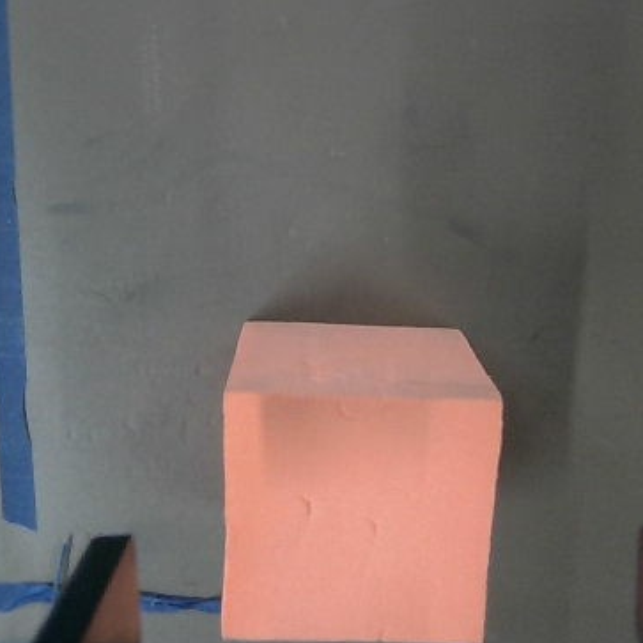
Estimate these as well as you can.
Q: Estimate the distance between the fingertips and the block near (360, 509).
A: About 2 cm.
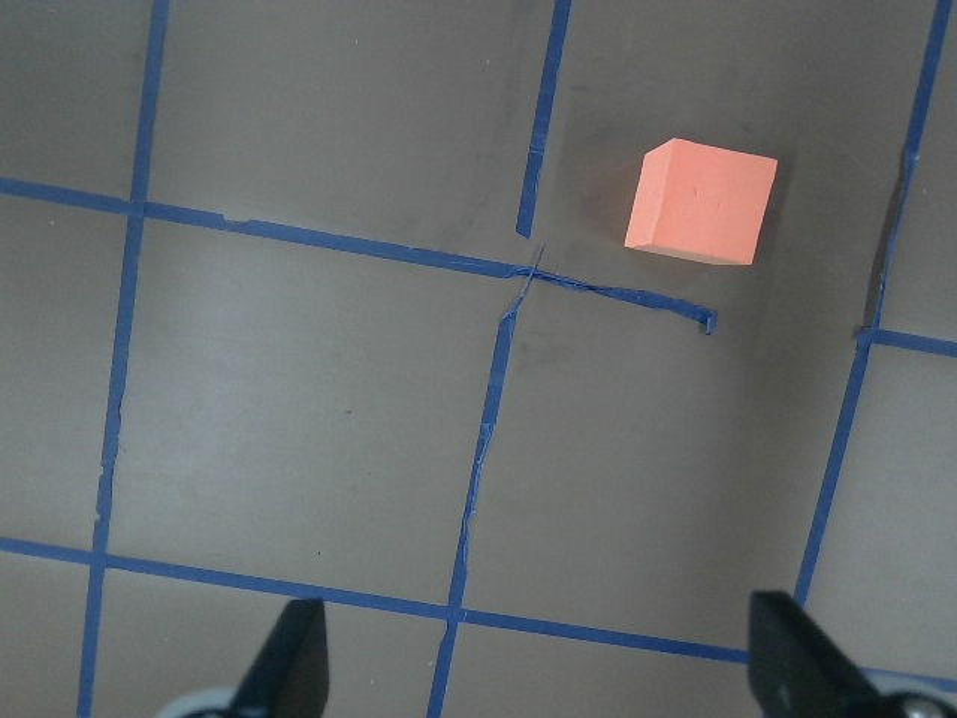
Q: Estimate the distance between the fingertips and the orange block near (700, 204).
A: About 29 cm.
